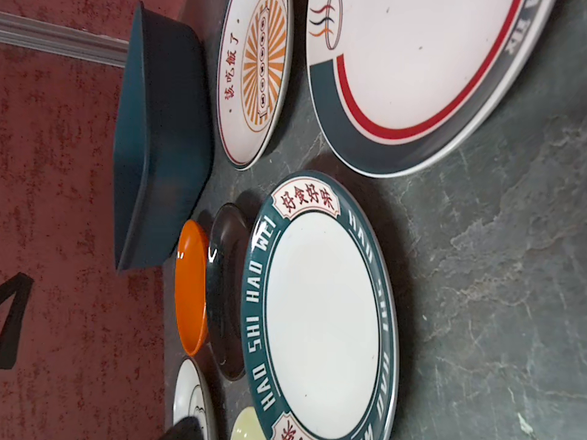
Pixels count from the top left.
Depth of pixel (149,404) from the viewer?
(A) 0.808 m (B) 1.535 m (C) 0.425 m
A
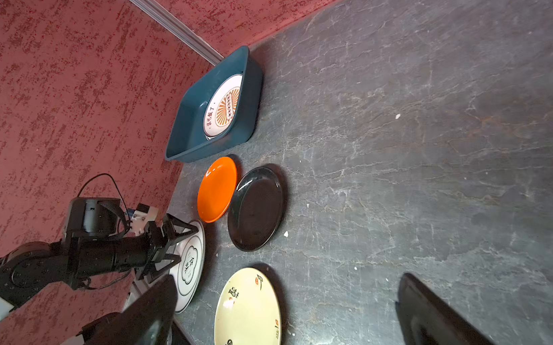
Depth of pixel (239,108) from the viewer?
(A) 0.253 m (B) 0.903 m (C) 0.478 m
C
